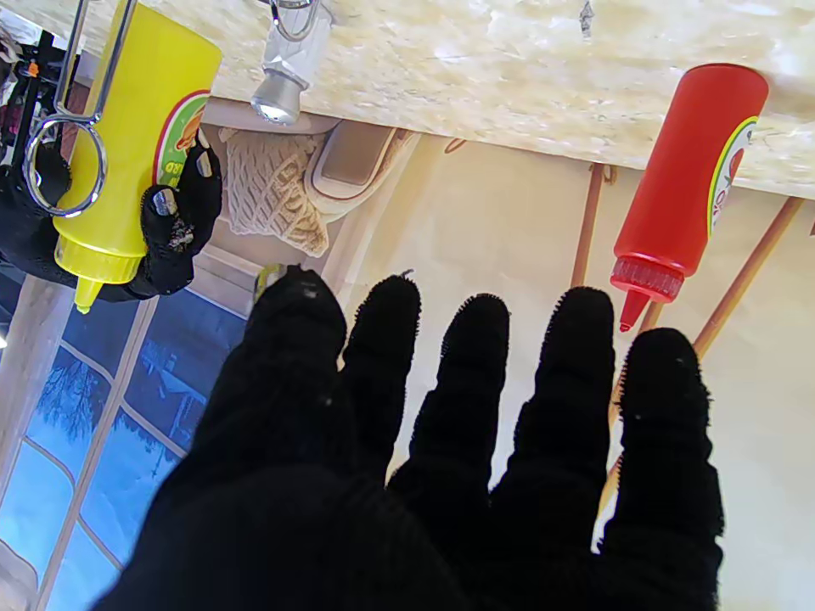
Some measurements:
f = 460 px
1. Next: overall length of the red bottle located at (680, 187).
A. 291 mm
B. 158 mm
B. 158 mm
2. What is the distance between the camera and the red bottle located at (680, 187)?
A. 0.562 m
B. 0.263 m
B. 0.263 m
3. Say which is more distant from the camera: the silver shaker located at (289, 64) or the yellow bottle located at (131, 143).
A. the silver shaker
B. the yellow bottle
A. the silver shaker
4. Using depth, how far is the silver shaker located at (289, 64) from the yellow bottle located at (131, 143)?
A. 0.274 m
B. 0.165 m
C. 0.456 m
B. 0.165 m
